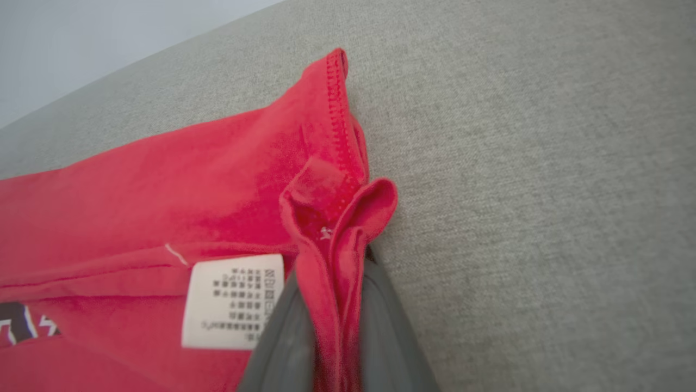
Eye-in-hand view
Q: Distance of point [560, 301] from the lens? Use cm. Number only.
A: 7.5
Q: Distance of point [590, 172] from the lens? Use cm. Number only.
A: 8.9
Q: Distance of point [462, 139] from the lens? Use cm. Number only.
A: 10.7
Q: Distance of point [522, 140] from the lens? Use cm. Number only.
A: 10.0
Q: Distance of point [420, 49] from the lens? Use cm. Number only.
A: 14.2
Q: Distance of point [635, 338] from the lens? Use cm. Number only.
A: 6.7
